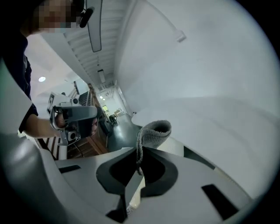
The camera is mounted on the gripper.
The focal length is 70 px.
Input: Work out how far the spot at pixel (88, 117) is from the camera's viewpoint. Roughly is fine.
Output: about 13cm
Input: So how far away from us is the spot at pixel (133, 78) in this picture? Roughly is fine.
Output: about 150cm
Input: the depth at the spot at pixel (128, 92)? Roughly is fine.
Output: about 225cm
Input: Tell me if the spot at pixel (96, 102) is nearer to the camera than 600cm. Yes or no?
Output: yes
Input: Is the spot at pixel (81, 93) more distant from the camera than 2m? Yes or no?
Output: yes
